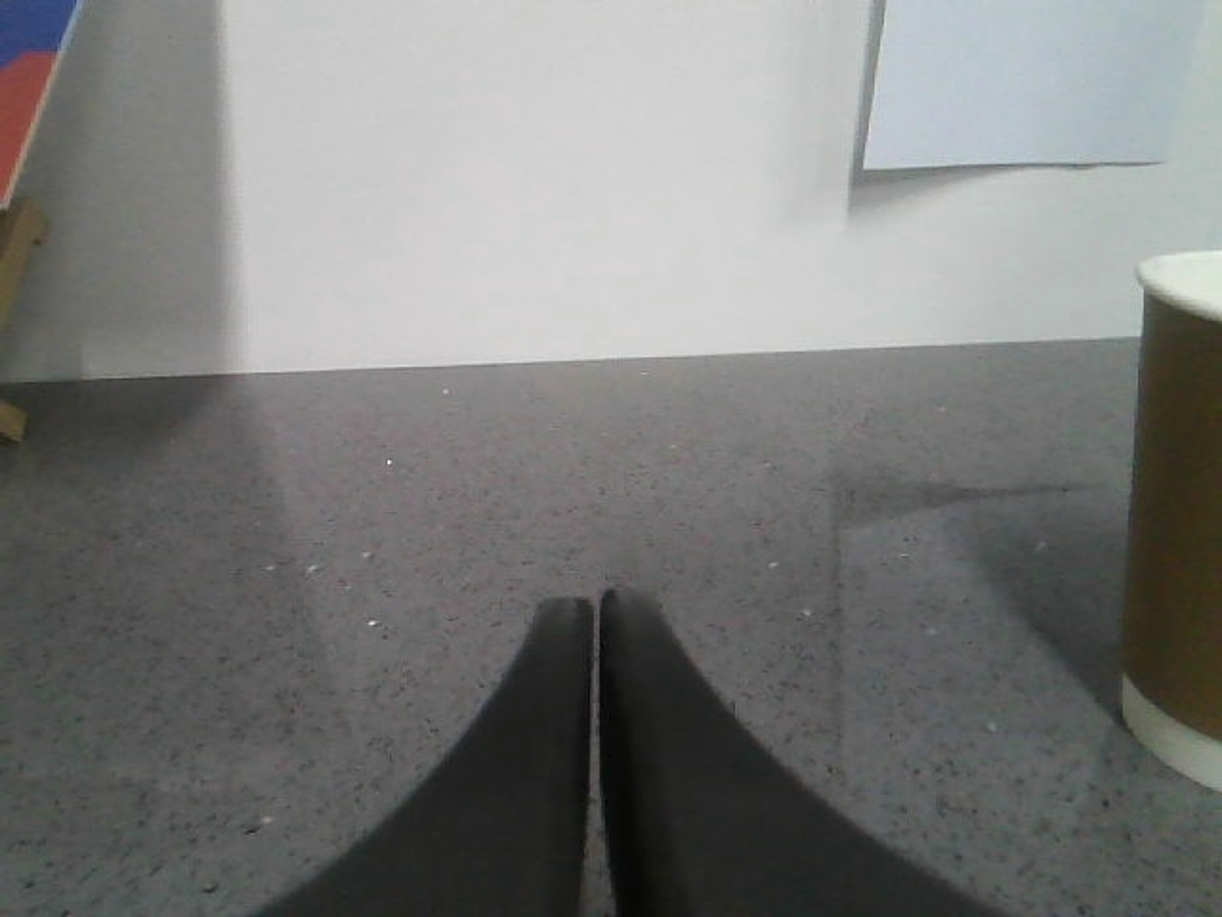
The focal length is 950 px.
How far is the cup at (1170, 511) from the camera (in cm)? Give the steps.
Actual span ≈ 14.1 cm
Edges: (1170, 255), (1170, 765)
Span in pixels = 765 - 255 = 510 px
Depth = focal length × actual span / span in pixels = 950 × 14.1 / 510 = 26.3 cm
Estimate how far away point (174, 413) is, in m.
0.56
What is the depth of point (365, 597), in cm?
36.4
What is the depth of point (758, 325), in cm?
62.6
